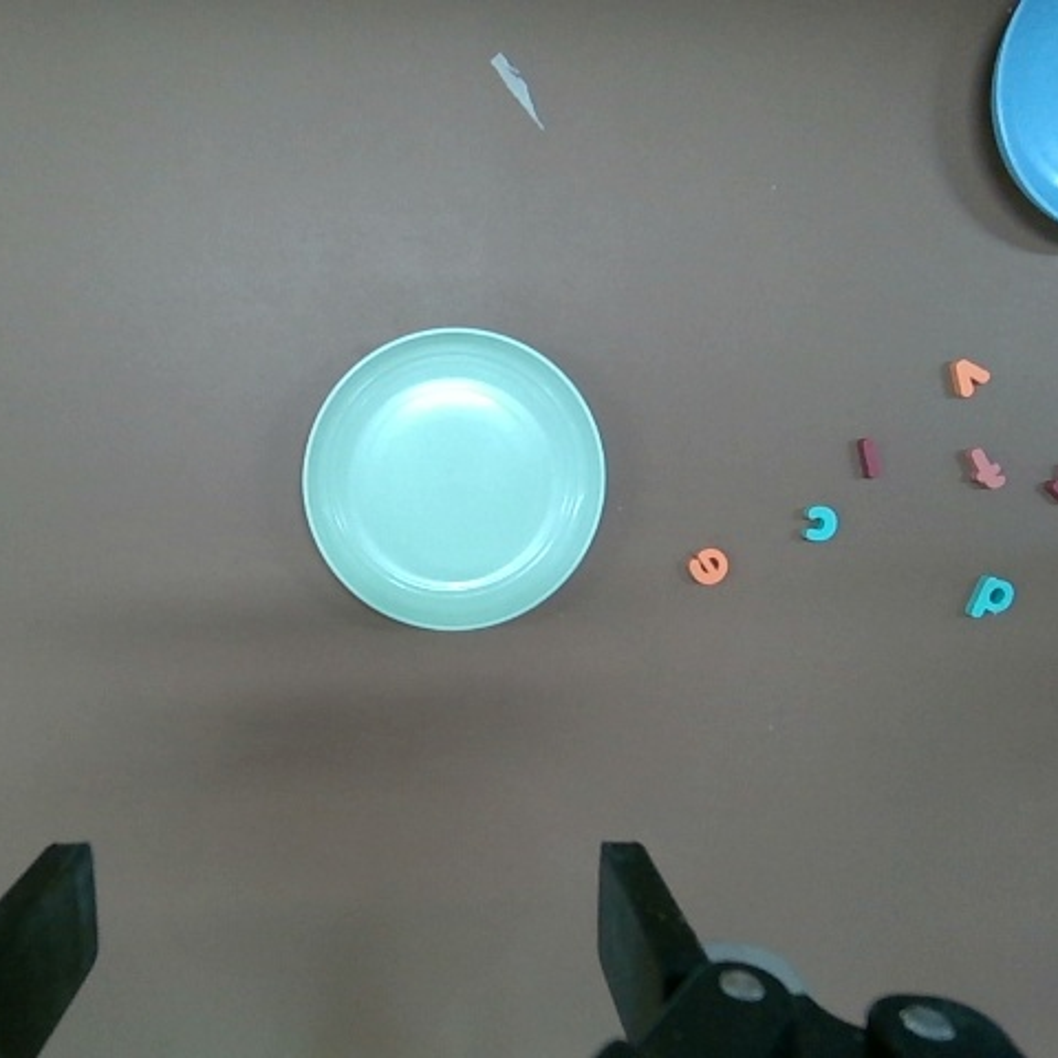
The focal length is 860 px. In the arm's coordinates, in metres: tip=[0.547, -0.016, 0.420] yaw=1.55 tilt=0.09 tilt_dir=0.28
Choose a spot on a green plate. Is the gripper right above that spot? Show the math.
Green plate: at (452, 461)
Going straight down, the gripper lands at: (371, 524)
Error right in the picture ≈ 0.055 m
Error up in the picture ≈ 0.040 m
Picture right, in the arm's axes = (cos(yaw), sin(yaw)) = (cos(1.55), sin(1.55)) = (0.021, 1.000)
Picture up, in the arm's axes = (-sin(yaw), cos(yaw)) = (-1.000, 0.021)
Move = error right × picture right + error up × picture up = 0.055 × (0.021, 1.000) + 0.040 × (-1.000, 0.021) = (-0.039, 0.056) m
New position = tip + move = (0.547, -0.016) + (-0.039, 0.056) = (0.508, 0.040) m
Distance to move = √((-0.039)² + 0.056²) = 0.068 m
Lined up (within 0.02 m)? 0.068 ≥ 0.02, so no
